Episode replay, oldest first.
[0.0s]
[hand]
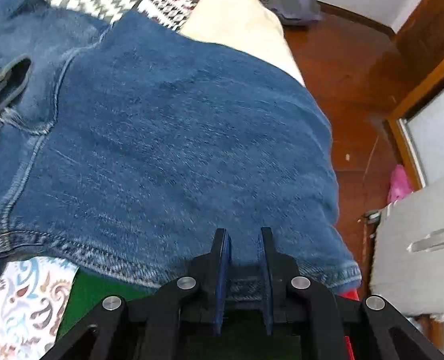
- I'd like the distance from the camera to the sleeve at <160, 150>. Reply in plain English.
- Seen from the camera, the sleeve at <160, 150> lies at a depth of 5.5 inches.
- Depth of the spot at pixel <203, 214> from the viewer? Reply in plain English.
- The estimated depth of the spot at pixel <203, 214> from the camera is 5.1 inches.
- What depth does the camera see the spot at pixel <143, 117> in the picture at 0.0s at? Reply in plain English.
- The camera's distance to the spot at pixel <143, 117> in the picture at 0.0s comes out to 5.7 inches.
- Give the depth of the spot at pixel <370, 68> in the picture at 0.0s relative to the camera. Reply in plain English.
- The depth at the spot at pixel <370, 68> in the picture at 0.0s is 45.8 inches.
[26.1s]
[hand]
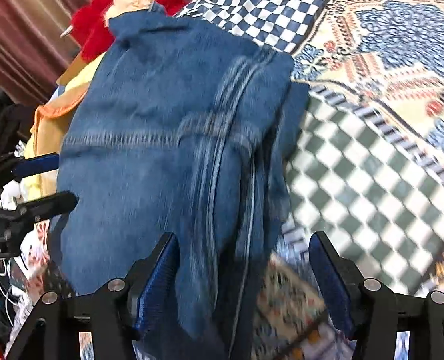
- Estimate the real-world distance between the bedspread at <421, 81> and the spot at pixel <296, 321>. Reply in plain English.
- The segment joining the bedspread at <421, 81> and the spot at pixel <296, 321> has a length of 8.5 inches.
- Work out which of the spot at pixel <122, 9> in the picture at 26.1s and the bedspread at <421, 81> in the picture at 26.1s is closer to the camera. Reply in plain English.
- Weighing the spot at pixel <122, 9> in the picture at 26.1s against the bedspread at <421, 81> in the picture at 26.1s for camera distance, the nearer is the bedspread at <421, 81> in the picture at 26.1s.
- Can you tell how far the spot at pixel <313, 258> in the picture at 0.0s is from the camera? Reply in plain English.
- Along the camera's viewing axis, the spot at pixel <313, 258> in the picture at 0.0s is 4.8 inches out.
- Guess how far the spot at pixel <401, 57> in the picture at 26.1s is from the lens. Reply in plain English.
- In camera coordinates, the spot at pixel <401, 57> in the picture at 26.1s has a depth of 6.4 inches.
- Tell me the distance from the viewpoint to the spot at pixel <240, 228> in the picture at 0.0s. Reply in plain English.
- The z-distance from the camera to the spot at pixel <240, 228> in the picture at 0.0s is 5.0 inches.
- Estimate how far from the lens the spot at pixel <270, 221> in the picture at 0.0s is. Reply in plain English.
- The distance from the camera to the spot at pixel <270, 221> in the picture at 0.0s is 5.0 inches.
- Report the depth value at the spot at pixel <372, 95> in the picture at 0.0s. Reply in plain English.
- Measured from the camera, the spot at pixel <372, 95> in the picture at 0.0s is 41.4 inches away.
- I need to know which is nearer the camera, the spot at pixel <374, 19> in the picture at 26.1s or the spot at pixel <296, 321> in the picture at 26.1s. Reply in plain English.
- Depth-wise, of the spot at pixel <374, 19> in the picture at 26.1s and the spot at pixel <296, 321> in the picture at 26.1s, the nearer is the spot at pixel <296, 321> in the picture at 26.1s.
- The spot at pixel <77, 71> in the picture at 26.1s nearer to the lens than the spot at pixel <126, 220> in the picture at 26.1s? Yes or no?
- no
